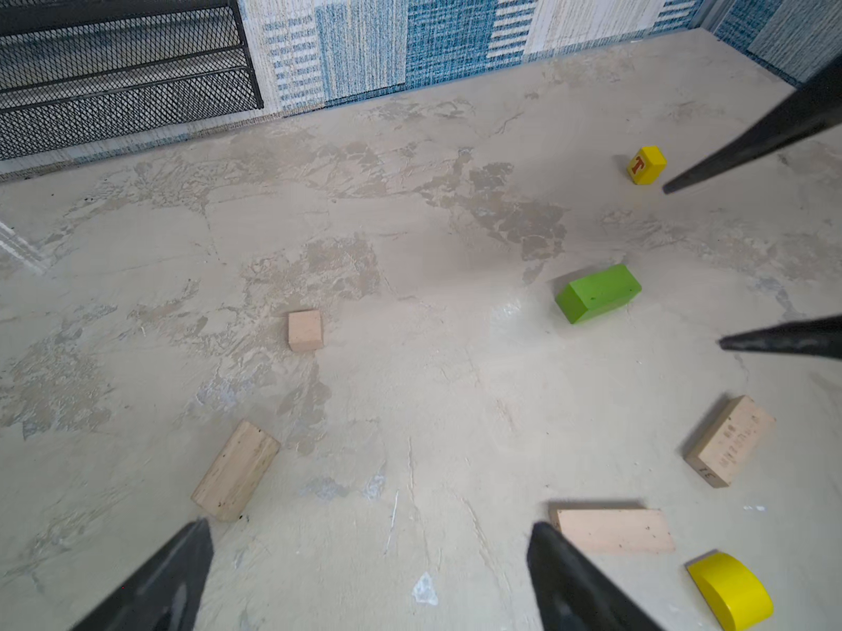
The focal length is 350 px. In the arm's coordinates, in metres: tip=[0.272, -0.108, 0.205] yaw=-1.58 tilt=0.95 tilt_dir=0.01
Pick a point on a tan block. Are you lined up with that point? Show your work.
Tan block: pixel (724, 448)
Going straight down, the gripper lands at: (374, 506)
Gap right in the picture ≈ 0.270 m
Gap up in the picture ≈ 0.032 m
Picture right, in the arm's axes = (cos(yaw), sin(yaw)) = (cos(-1.58), sin(-1.58)) = (-0.009, -1.000)
Picture up, in the arm's axes = (-sin(yaw), cos(yaw)) = (1.000, -0.009)
Move = gap right · picture right + gap up · picture up = 0.270 · (-0.009, -1.000) + 0.032 · (1.000, -0.009) = (0.030, -0.270) m
Target = tip + move = (0.272, -0.108) + (0.030, -0.270) = (0.302, -0.378) m
Distance to move = √(0.030² + (-0.270)²) = 0.272 m
Lined up (within 0.02 m)? 0.272 ≥ 0.02, so no
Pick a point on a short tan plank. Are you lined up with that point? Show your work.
Short tan plank: pixel (226, 487)
Going straight down, the gripper lands at: (374, 506)
Gap right in the picture ≈ -0.104 m
Gap up in the picture ≈ 0.012 m
Picture right, in the arm's axes = (cos(yaw), sin(yaw)) = (cos(-1.58), sin(-1.58)) = (-0.009, -1.000)
Picture up, in the arm's axes = (-sin(yaw), cos(yaw)) = (1.000, -0.009)
Move = gap right · picture right + gap up · picture up = -0.104 · (-0.009, -1.000) + 0.012 · (1.000, -0.009) = (0.013, 0.104) m
Target = tip + move = (0.272, -0.108) + (0.013, 0.104) = (0.285, -0.004) m
Distance to move = √(0.013² + 0.104²) = 0.105 m
Lined up (within 0.02 m)? 0.105 ≥ 0.02, so no
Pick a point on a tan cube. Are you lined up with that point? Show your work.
Tan cube: pixel (303, 323)
Going straight down, the gripper lands at: (374, 506)
Gap right in the picture ≈ -0.062 m
Gap up in the picture ≈ 0.139 m
Picture right, in the arm's axes = (cos(yaw), sin(yaw)) = (cos(-1.58), sin(-1.58)) = (-0.009, -1.000)
Picture up, in the arm's axes = (-sin(yaw), cos(yaw)) = (1.000, -0.009)
Move = gap right · picture right + gap up · picture up = -0.062 · (-0.009, -1.000) + 0.139 · (1.000, -0.009) = (0.140, 0.061) m
Target = tip + move = (0.272, -0.108) + (0.140, 0.061) = (0.412, -0.047) m
Distance to move = √(0.140² + 0.061²) = 0.153 m
Lined up (within 0.02 m)? 0.153 ≥ 0.02, so no
